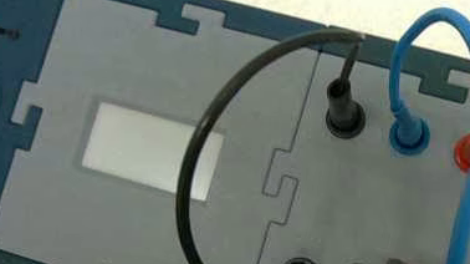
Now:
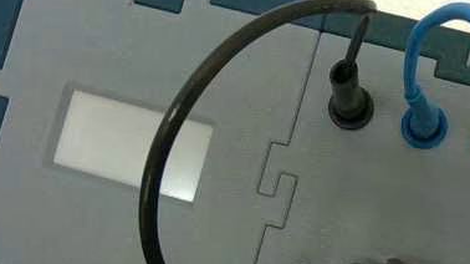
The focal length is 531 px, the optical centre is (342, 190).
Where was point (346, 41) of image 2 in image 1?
[341, 61]
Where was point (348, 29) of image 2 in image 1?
[343, 50]
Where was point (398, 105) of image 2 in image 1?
[386, 116]
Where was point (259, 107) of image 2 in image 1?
[264, 118]
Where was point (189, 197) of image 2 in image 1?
[202, 196]
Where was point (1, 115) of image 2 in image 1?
[36, 123]
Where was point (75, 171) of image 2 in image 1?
[101, 173]
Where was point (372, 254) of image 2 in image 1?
[363, 247]
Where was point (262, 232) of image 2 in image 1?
[267, 227]
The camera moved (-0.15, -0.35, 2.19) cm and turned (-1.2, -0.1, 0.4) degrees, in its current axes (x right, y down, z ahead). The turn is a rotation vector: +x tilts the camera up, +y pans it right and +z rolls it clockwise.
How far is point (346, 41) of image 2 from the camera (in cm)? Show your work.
In image 1: (341, 61)
Lens distortion: small
Without the rotation = (341, 61) rotated by (1.2, 0.1, -0.4) degrees = (341, 49)
Parallax in y = 49 - 41 = 8 px, too small to triangulate
Depth ≈ 16.2 cm
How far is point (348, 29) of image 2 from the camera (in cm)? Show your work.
In image 1: (343, 50)
Lens distortion: small
Without the rotation = (343, 50) rotated by (1.2, 0.1, -0.4) degrees = (343, 38)
Parallax in y = 38 - 29 = 9 px, too small to triangulate
Depth ≈ 16.2 cm
